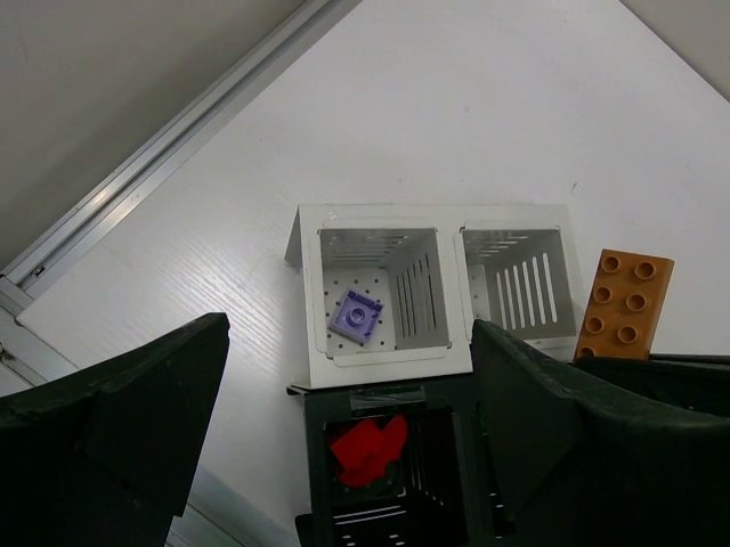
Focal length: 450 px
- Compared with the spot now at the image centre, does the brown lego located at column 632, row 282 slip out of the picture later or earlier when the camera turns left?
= earlier
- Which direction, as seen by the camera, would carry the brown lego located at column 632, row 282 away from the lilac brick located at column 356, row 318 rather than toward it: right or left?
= right
